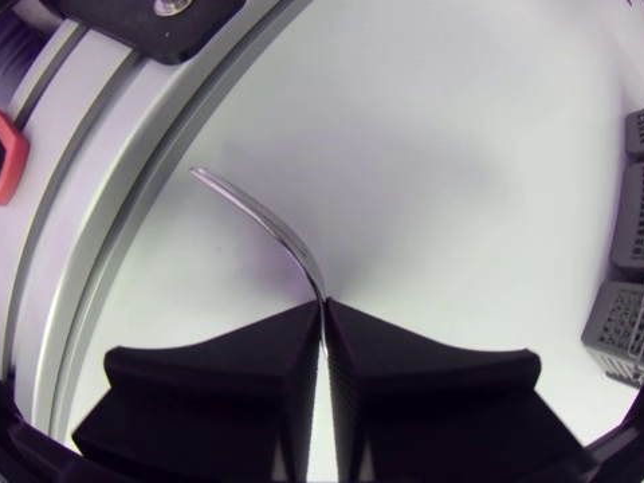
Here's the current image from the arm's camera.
The camera sees the surface at (374, 311) at a depth of 12.6 cm.
Seen from the camera, the metal fork at (262, 219) lies at a depth of 11.5 cm.
The 3D distance between the surface at (374, 311) and the metal fork at (262, 219) comes to 6.0 cm.
The distance between the lens and the surface at (185, 294) is 11.6 cm.
Going straight from the surface at (204, 157) to the surface at (277, 196) covers 3.5 cm.
In camera coordinates, the surface at (204, 157) has a depth of 11.5 cm.
